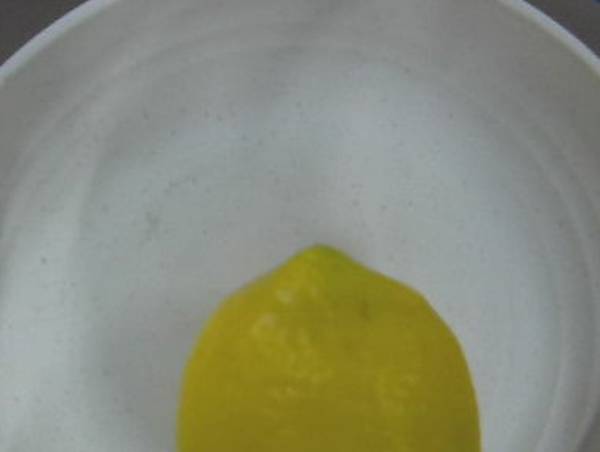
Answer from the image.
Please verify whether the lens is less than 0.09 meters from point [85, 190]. no
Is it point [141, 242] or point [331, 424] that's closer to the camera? point [331, 424]
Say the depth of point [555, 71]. approx. 0.174 meters
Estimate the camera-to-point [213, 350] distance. approx. 0.147 meters
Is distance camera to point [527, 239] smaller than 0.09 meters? no
